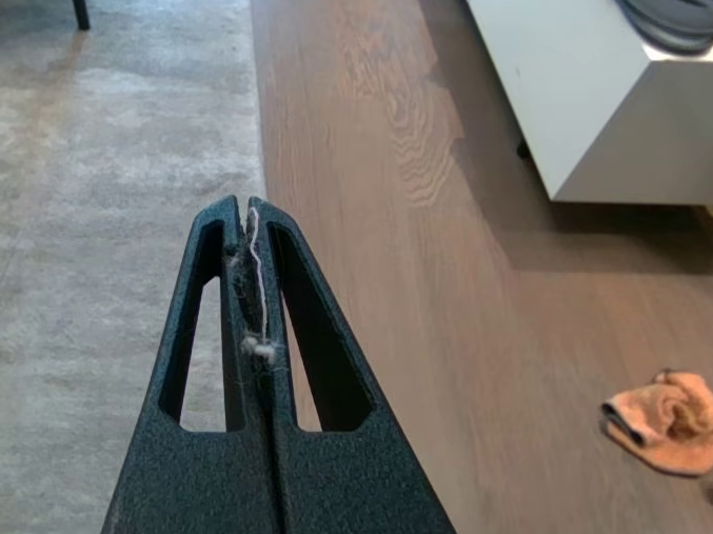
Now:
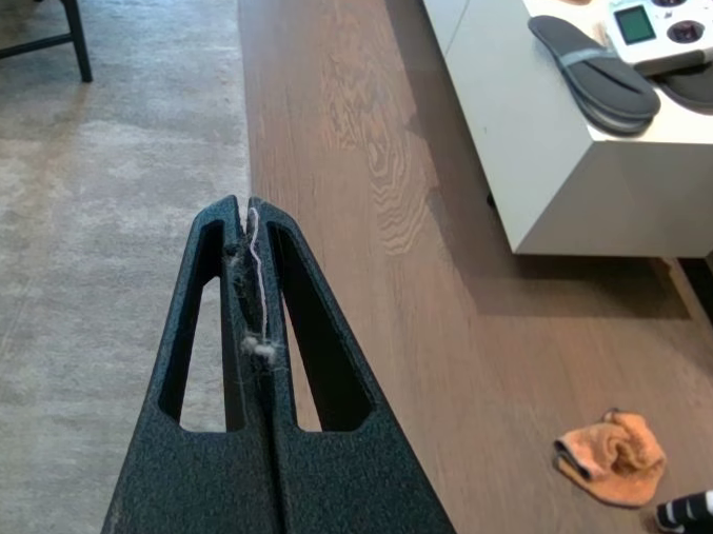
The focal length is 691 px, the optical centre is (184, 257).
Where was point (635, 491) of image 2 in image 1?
[694, 458]
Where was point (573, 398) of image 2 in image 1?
[620, 358]
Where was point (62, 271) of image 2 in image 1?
[55, 222]
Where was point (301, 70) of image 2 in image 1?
[313, 19]
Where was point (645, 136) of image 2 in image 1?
[709, 55]
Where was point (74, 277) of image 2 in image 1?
[68, 228]
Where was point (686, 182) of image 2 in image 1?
out of view
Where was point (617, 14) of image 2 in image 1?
out of view
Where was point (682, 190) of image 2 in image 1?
out of view
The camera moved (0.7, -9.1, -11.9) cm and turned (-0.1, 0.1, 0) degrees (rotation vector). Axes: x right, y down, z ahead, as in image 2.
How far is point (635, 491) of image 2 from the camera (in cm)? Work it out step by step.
Match in image 1: (694, 458)
Lens distortion: small
Without the rotation = (694, 458) rotated by (0.1, -0.1, 0) degrees = (692, 456)
Parallax in x = 692 - 635 = 57 px
Pixels from centre = 692 - 184 = 508 px
Depth = (focal length × move right - pixels from centre × move ahead) / parallax = (691 × 0.7 - 508 × (-11.9)) / 57 = (483.7 - (-6045.2)) / 57 = 6528.9 / 57 = 114.5 cm
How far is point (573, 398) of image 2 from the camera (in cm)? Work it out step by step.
Match in image 1: (620, 358)
Lens distortion: small
Without the rotation = (620, 358) rotated by (0.1, -0.1, 0) degrees = (618, 357)
Parallax in x = 618 - 573 = 45 px
Pixels from centre = 618 - 184 = 434 px
Depth = (focal length × move right - pixels from centre × move ahead) / parallax = (691 × 0.7 - 434 × (-11.9)) / 45 = (483.7 - (-5164.6)) / 45 = 5648.3 / 45 = 125.5 cm
